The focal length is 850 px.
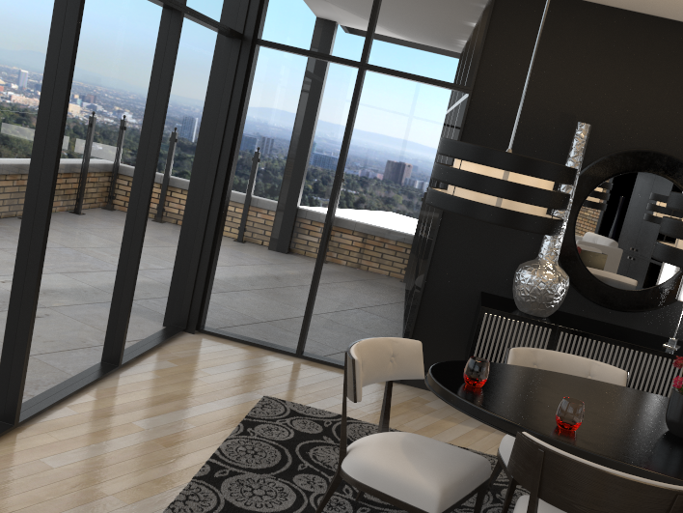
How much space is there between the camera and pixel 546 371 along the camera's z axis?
385cm

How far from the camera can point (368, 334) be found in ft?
19.4

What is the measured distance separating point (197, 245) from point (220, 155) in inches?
25.1

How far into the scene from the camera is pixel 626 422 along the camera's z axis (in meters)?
3.29

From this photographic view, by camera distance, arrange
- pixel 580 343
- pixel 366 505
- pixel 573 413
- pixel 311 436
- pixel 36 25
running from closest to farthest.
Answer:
1. pixel 573 413
2. pixel 36 25
3. pixel 366 505
4. pixel 311 436
5. pixel 580 343

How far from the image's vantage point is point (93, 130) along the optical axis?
402cm

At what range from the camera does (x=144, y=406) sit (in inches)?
175

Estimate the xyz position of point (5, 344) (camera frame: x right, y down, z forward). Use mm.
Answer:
(-1440, 378, 3677)

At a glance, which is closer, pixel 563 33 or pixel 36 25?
pixel 36 25

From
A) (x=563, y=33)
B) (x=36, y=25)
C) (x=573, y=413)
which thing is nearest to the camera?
(x=573, y=413)

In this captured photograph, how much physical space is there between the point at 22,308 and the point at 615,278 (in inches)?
146

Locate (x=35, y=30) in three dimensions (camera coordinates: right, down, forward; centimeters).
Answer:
(-118, -86, 336)

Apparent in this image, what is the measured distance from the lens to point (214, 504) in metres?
3.49

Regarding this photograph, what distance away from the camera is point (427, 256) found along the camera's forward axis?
228 inches

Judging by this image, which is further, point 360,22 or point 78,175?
point 360,22

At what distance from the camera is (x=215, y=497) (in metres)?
3.57

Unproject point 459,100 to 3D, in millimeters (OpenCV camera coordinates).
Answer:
(778, -1018, 5641)

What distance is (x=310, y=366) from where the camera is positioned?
229 inches

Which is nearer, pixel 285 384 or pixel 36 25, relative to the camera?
pixel 36 25

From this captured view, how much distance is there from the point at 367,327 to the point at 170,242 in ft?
4.83

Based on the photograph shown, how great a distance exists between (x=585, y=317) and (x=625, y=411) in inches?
89.0

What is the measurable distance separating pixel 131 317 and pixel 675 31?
3802 mm

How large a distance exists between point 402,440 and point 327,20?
3204 mm
